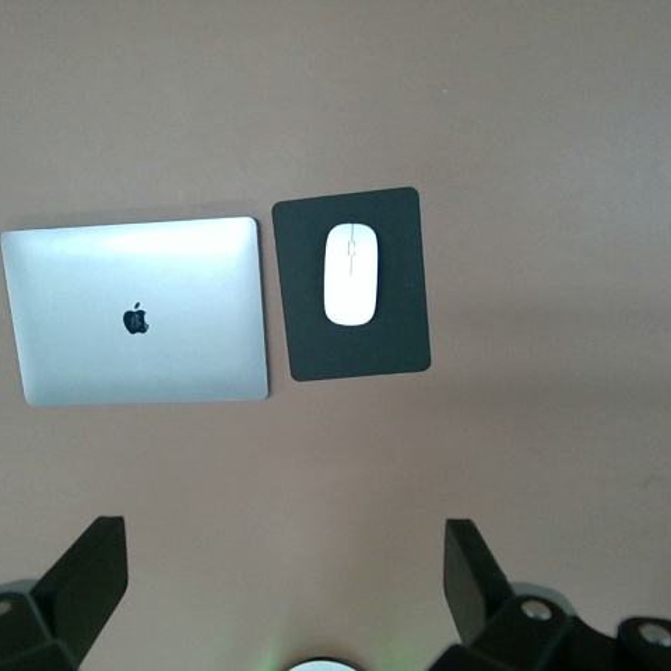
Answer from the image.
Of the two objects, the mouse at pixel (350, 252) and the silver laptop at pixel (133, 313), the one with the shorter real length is the mouse.
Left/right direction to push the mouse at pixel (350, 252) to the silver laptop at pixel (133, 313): left.
